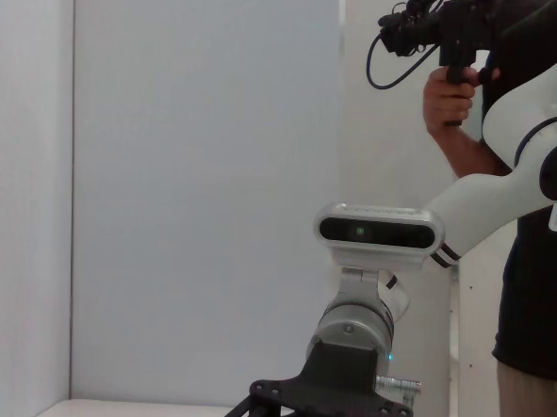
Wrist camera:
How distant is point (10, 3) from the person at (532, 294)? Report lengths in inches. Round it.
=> 33 inches or so.
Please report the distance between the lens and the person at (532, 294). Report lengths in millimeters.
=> Approximately 911 millimeters.
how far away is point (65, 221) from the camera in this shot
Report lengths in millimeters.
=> Close to 824 millimeters.
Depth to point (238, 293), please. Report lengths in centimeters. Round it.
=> Approximately 81 centimeters.
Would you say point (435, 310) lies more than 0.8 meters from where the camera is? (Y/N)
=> Y
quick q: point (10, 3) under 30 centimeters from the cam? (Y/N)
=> N
